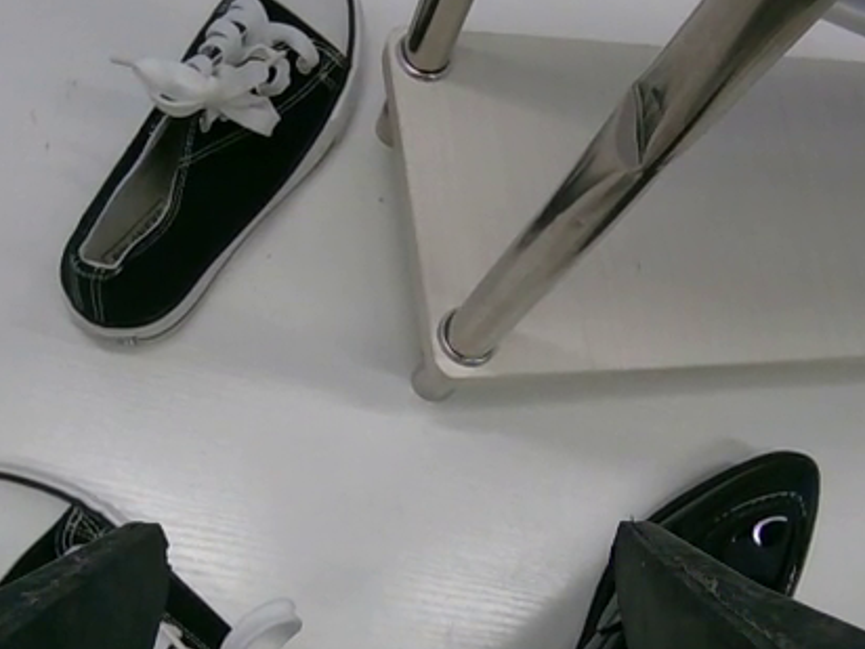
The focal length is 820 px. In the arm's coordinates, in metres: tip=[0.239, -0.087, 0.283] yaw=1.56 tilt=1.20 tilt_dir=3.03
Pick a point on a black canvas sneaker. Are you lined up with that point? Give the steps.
Black canvas sneaker: pixel (255, 101)
Going straight down, the gripper lands at: (287, 620)
Offset right in the image ≈ -0.024 m
Offset up in the image ≈ 0.251 m
Image right, in the arm's axes = (cos(yaw), sin(yaw)) = (cos(1.56), sin(1.56)) = (0.011, 1.000)
Image up, in the arm's axes = (-sin(yaw), cos(yaw)) = (-1.000, 0.011)
Move = offset right × image right + offset up × image up = -0.024 × (0.011, 1.000) + 0.251 × (-1.000, 0.011) = (-0.251, -0.021) m
Goal = tip + move = (0.239, -0.087) + (-0.251, -0.021) = (-0.012, -0.108) m
Length of the move = √((-0.251)² + (-0.021)²) = 0.252 m
Lined up (within 0.02 m)? 0.252 ≥ 0.02, so no
